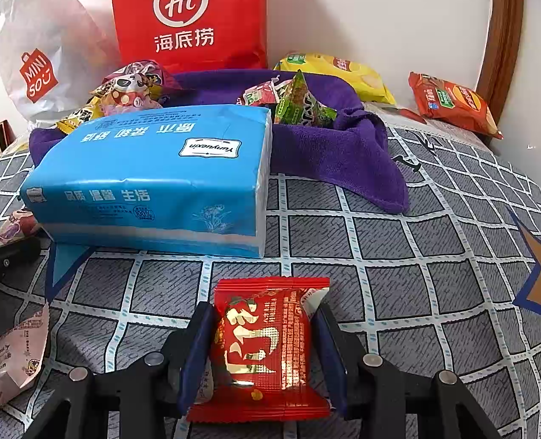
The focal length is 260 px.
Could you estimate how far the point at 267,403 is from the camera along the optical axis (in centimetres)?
7.6

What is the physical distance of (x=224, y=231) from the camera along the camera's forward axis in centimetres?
12.2

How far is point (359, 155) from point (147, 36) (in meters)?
0.357

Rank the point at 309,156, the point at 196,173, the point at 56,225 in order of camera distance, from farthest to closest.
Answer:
1. the point at 309,156
2. the point at 56,225
3. the point at 196,173

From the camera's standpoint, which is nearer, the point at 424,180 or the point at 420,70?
the point at 424,180

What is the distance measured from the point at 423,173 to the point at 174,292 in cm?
21.6

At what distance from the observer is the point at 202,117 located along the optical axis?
13.7 centimetres

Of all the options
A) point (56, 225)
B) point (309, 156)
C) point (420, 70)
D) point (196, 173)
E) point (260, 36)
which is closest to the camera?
point (196, 173)

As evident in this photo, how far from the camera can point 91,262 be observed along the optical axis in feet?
0.445

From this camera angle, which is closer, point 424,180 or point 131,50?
point 424,180

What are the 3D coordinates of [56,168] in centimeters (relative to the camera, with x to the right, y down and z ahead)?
(-12.5, -3.4, 11.4)

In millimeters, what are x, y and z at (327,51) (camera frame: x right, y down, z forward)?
(104, -310, 400)

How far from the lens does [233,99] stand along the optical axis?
0.310 meters

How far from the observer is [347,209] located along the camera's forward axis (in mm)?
174

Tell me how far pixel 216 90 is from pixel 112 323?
32.5 cm

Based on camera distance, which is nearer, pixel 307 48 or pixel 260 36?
pixel 260 36

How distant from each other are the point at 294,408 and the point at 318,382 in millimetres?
25

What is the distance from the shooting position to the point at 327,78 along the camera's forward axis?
31.3 cm

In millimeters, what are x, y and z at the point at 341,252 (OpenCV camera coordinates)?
(41, 18, 148)

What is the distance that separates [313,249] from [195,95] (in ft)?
0.969

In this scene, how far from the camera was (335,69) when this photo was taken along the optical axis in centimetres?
34.2

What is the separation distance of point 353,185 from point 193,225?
0.396ft

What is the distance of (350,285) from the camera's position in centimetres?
13.1
